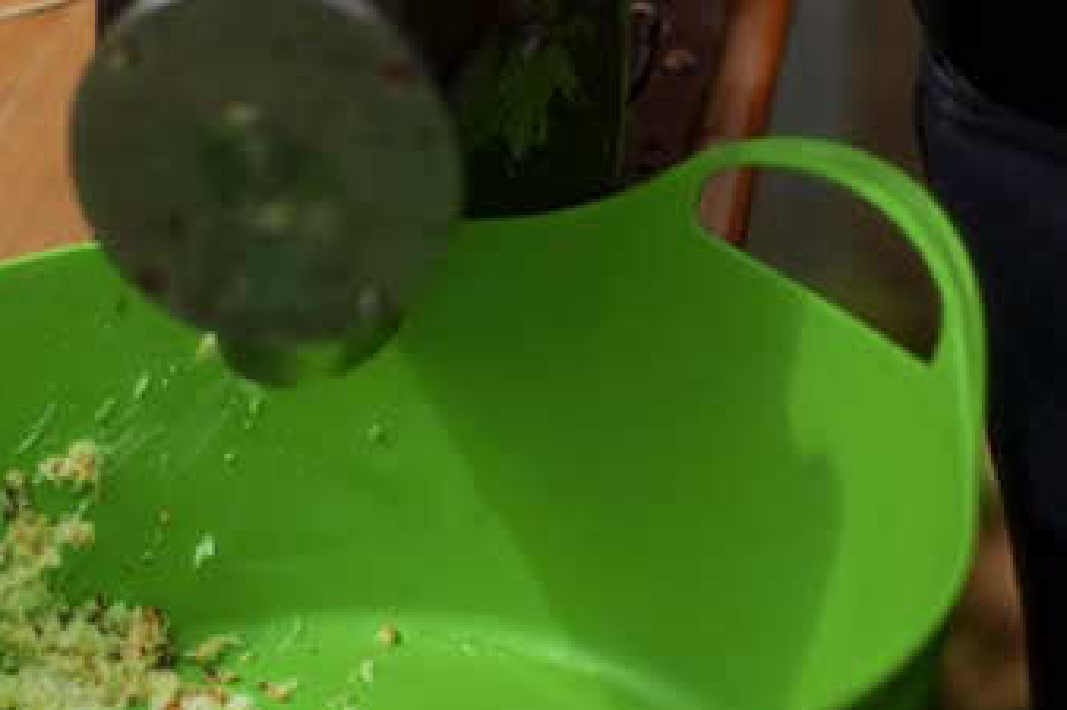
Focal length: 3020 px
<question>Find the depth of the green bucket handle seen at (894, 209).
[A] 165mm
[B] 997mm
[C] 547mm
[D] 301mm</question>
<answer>B</answer>
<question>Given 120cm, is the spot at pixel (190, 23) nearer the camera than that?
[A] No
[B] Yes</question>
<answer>B</answer>
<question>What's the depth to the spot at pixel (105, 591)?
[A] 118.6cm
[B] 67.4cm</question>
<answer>A</answer>
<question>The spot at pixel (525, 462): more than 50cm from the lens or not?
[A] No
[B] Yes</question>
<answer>B</answer>
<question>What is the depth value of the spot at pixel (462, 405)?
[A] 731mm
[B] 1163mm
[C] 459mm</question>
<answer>B</answer>
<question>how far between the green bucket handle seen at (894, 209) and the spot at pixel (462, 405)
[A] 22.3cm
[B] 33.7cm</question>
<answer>A</answer>
